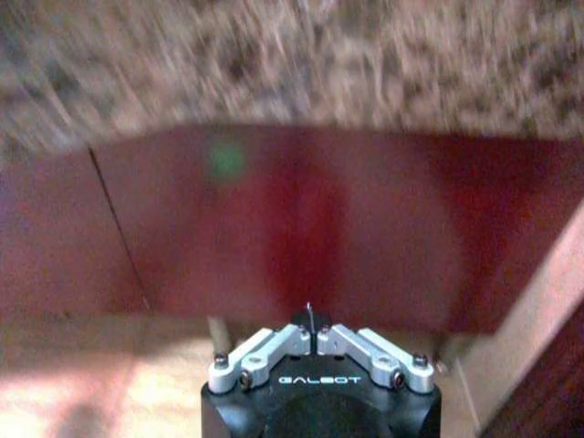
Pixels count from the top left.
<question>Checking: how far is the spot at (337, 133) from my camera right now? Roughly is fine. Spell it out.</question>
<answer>forty-one centimetres</answer>
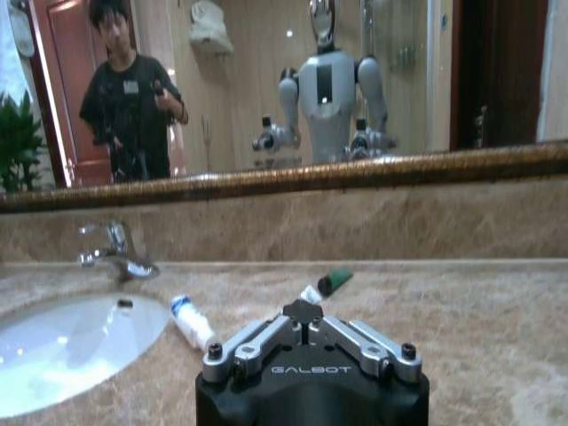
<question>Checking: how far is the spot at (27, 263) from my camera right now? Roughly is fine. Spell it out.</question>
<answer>ninety-two centimetres</answer>
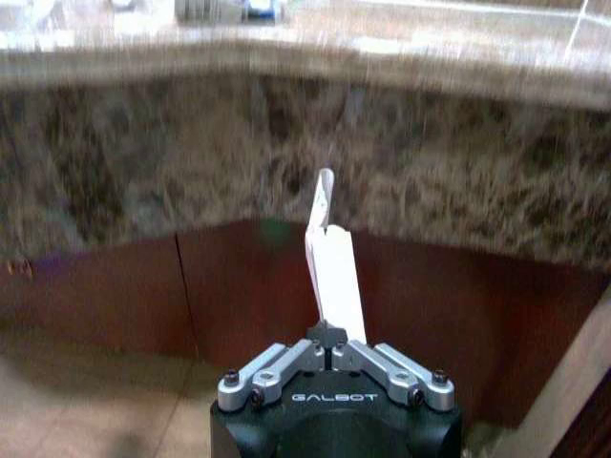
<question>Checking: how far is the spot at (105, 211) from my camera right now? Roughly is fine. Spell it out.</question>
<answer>forty-one centimetres</answer>
